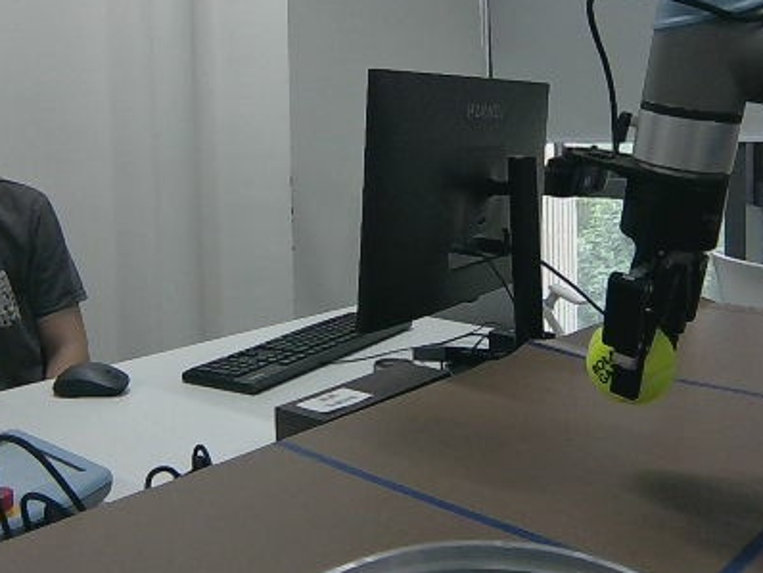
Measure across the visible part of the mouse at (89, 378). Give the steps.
Actual size ≈ 10.0 cm
Opposite edges: (54, 380), (127, 377)
Size in the image = sqrt((127 - 54)^2 + (380 - 377)^2) = 73 px
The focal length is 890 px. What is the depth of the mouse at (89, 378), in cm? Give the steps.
Distance = focal length * actual size / size in the image = 890 * 10.0 / 73 = 121.9 cm
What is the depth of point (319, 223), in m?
2.508
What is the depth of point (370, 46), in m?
2.661
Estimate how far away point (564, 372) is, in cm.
98.9
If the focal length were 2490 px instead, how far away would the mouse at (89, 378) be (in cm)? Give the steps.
Distance = focal length * actual size / size in the image = 2490 * 10.0 / 73 = 341.1 cm
